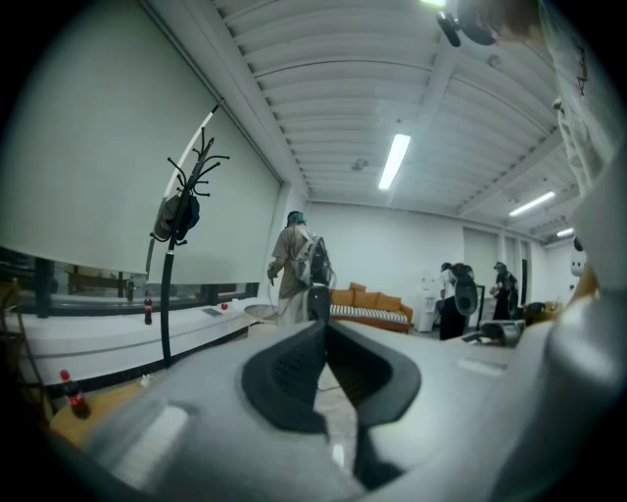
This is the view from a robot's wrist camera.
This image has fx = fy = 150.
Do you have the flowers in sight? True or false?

False

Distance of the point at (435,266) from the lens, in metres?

2.82 m

